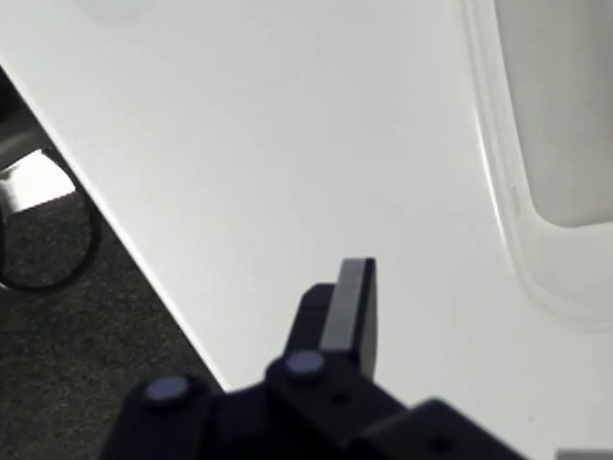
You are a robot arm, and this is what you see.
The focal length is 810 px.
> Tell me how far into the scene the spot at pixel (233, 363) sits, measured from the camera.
336 millimetres
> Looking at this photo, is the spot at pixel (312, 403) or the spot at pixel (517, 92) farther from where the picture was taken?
the spot at pixel (517, 92)
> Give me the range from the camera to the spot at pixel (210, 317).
330 millimetres
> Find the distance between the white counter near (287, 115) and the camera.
294 millimetres
